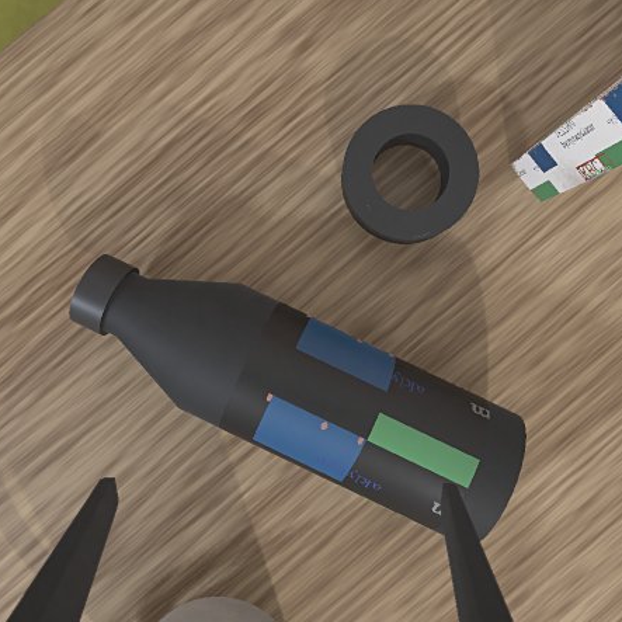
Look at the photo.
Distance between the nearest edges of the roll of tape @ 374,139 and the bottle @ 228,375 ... 44 millimetres
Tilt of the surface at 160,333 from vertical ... 67°
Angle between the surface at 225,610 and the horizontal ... 87°
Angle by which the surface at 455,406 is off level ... 50°
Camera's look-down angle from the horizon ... 89°
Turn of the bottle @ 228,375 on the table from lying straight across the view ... 25°
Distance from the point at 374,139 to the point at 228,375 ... 114 millimetres
